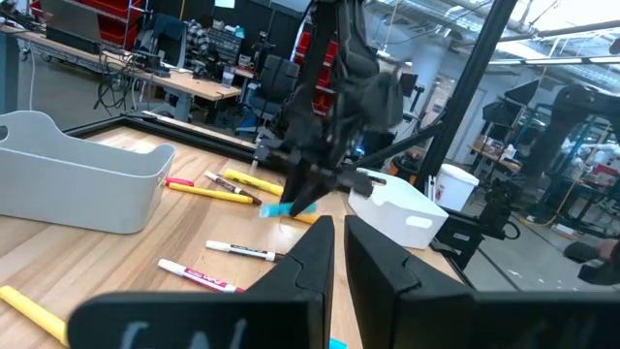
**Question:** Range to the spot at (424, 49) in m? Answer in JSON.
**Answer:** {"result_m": 4.2}

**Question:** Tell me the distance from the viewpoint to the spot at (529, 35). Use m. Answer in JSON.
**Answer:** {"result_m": 4.0}

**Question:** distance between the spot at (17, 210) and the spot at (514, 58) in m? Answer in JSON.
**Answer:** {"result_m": 5.1}

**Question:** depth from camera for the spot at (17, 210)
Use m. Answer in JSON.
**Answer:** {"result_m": 0.3}

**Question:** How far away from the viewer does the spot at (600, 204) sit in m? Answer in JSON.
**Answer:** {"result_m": 3.3}

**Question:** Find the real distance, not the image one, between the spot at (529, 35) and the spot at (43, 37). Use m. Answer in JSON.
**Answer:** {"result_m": 5.0}

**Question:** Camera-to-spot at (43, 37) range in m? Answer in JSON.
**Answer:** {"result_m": 1.9}

